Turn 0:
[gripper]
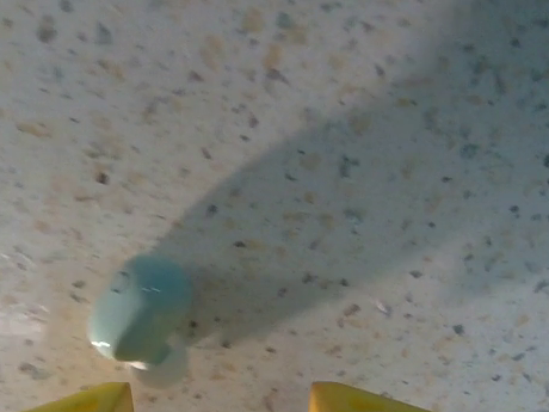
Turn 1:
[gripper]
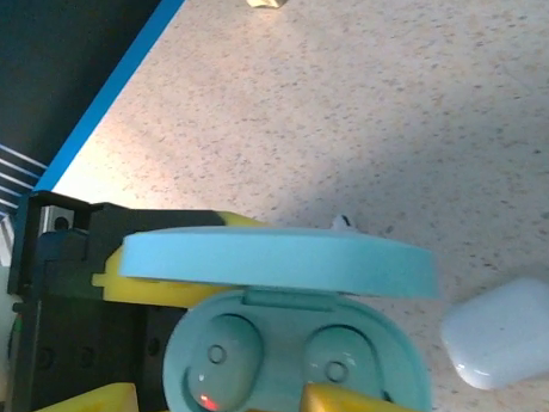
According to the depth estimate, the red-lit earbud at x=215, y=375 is 10.2 cm from the camera.
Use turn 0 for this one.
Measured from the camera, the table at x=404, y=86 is 8.9 cm away.
